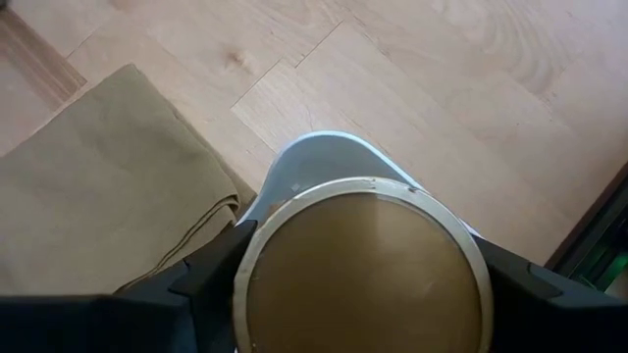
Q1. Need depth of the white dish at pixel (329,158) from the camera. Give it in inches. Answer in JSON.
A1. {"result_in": 4.5}

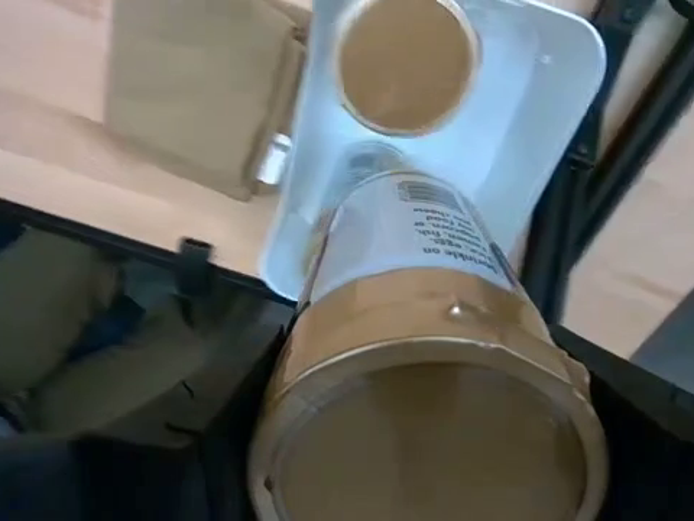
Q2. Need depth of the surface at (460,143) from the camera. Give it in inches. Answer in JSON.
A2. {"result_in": 12.2}

